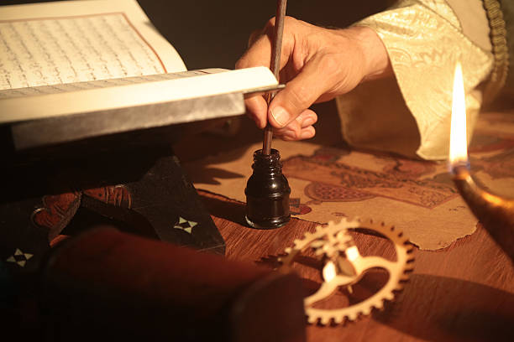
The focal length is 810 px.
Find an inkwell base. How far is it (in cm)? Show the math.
Position in the image: (267, 193)
Edges: (267, 228), (271, 149)
Apparent span = sqrt((271 - 267)**2 + (228 - 149)**2) = 79 px
True span ~ 6.2 cm
Depth = focal length * true span / apparent span = 810 * 6.2 / 79 = 63.6 cm
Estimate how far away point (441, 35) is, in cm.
84.6
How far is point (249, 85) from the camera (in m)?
0.534
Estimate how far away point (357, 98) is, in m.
0.934
